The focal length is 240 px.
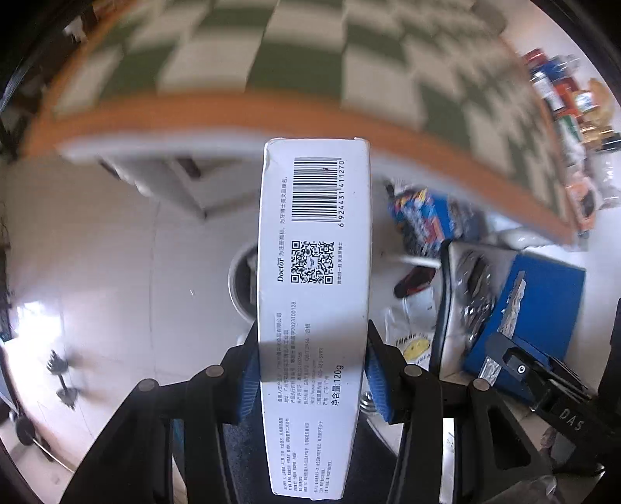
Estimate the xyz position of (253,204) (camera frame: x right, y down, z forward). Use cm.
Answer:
(-21.6, -21.8, 83.3)

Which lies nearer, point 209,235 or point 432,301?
point 209,235

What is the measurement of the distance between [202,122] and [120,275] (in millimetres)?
913

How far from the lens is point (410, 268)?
0.99 metres

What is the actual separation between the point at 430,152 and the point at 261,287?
165mm

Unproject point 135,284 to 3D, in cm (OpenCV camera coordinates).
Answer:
(-68.2, 8.2, 72.5)

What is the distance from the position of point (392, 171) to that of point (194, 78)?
6.69 inches

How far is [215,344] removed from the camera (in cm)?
80.1

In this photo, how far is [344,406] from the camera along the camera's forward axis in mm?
99

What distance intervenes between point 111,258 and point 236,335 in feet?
1.99

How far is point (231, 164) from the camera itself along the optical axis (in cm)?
81.1

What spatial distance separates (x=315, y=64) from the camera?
136 mm

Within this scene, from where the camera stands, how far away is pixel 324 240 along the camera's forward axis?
0.323ft

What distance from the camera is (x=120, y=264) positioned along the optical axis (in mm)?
707

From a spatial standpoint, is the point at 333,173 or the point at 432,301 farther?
the point at 432,301

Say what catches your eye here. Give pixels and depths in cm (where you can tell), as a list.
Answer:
- long white toothpaste box [314,279]: 9.9 cm
- blue-and-silver container [543,310]
- round grey bin [243,283]: 63.0 cm
- blue snack bag [427,221]: 76.3 cm
- green-and-white checkered table [311,58]

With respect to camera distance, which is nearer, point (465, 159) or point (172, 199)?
point (465, 159)

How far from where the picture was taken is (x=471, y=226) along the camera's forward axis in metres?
0.73
